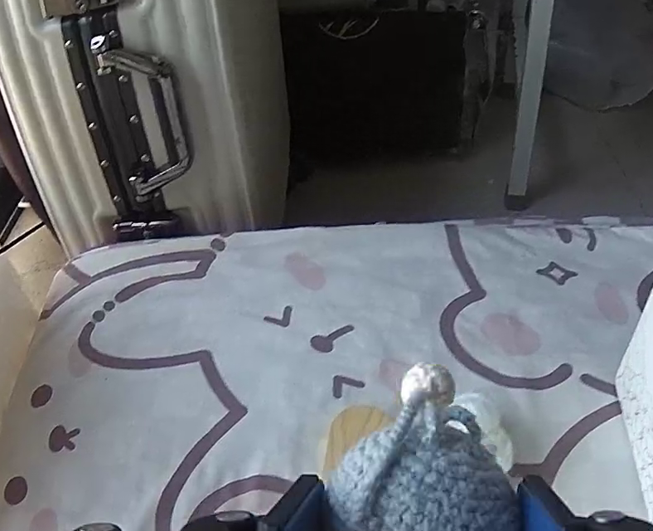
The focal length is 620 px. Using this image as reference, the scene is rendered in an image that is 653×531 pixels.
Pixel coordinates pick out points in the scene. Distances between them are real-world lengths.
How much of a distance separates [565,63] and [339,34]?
1.373ft

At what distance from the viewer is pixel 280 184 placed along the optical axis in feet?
2.366

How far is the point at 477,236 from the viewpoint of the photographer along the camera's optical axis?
0.527m

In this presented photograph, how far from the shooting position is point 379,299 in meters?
0.490

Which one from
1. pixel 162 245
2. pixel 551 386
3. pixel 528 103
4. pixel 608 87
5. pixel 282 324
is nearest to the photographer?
pixel 551 386

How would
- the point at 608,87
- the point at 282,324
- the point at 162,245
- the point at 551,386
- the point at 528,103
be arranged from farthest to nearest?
the point at 608,87 → the point at 528,103 → the point at 162,245 → the point at 282,324 → the point at 551,386

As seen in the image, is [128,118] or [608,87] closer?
[128,118]

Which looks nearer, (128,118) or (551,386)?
(551,386)

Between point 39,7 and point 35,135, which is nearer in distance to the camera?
point 39,7

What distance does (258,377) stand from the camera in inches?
17.67

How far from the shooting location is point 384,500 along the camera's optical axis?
0.129 m

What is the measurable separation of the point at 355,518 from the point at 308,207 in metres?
0.722

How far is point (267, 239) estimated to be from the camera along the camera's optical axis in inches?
21.31

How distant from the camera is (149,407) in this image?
44.0cm

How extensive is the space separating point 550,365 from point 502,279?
0.092 meters

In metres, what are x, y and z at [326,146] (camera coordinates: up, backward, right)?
(0.170, -0.890, -0.002)

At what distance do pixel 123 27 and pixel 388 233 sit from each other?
0.283 meters

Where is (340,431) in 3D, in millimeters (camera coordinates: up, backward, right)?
(-103, -384, 8)

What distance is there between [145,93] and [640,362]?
0.427m

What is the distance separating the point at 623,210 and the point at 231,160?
0.554m

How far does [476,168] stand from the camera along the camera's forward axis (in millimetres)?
883

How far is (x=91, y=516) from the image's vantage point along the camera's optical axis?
15.00 inches

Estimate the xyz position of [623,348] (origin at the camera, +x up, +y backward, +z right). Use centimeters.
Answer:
(-5.9, -43.9, 22.5)
